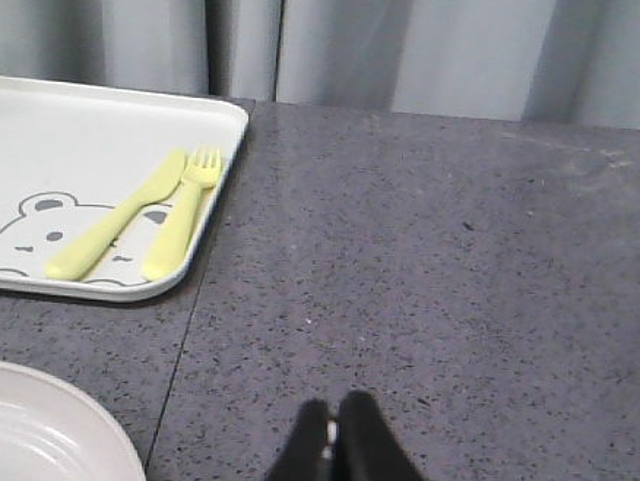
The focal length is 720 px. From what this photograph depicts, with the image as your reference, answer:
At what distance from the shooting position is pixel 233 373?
36.0cm

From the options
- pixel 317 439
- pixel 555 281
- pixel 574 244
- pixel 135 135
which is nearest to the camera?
pixel 317 439

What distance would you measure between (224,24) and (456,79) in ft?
0.71

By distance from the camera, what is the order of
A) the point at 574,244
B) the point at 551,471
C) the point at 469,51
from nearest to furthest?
the point at 551,471
the point at 574,244
the point at 469,51

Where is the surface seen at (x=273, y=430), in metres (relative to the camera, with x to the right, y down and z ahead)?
(-0.021, 0.088, 0.331)

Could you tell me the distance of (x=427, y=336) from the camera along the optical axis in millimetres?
393

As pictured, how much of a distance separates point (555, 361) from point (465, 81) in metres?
0.35

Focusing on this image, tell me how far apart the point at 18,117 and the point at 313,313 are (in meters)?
0.32

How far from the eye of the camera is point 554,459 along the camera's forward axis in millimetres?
328

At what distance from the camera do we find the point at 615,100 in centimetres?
67.6

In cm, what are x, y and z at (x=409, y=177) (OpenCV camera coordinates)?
(6.9, -4.8, 55.0)

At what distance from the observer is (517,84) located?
648 mm

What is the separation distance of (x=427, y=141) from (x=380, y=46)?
11.4 centimetres

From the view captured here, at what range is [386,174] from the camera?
0.55 metres

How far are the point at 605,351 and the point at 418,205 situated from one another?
0.563 ft

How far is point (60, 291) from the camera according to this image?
1.274 ft

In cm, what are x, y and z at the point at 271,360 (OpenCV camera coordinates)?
(-2.5, 6.2, 36.9)

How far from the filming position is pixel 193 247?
1.387 feet

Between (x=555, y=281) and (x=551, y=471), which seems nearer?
(x=551, y=471)

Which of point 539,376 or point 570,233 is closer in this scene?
point 539,376

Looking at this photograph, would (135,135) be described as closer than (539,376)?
No

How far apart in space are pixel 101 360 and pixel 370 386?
0.14 meters

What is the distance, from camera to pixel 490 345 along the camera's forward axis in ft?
1.28
